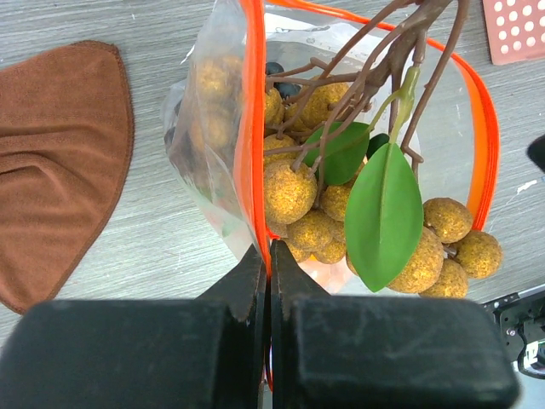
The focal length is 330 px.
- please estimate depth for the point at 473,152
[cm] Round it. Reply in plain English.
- About 41 cm from the camera.
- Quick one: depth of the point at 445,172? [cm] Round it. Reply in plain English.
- 41 cm or so.
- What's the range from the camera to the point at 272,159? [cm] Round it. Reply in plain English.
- Close to 16 cm.
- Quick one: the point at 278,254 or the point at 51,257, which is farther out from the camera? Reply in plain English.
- My answer is the point at 51,257.
